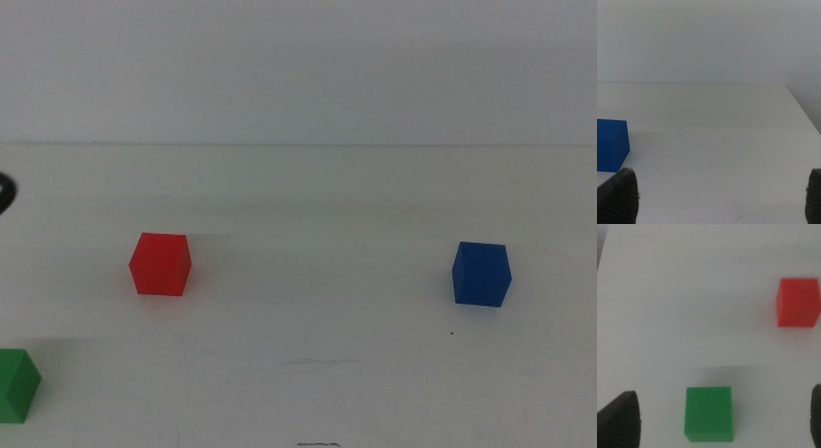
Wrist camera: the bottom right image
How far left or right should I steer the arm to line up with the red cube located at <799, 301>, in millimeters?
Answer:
100 mm right, roughly.
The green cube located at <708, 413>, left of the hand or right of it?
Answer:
It's left for the green cube located at <708, 413>.
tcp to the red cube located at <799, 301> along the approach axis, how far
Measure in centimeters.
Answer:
25.1 cm more.
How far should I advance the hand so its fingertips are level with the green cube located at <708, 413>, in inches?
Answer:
Around 5.7 in to go.
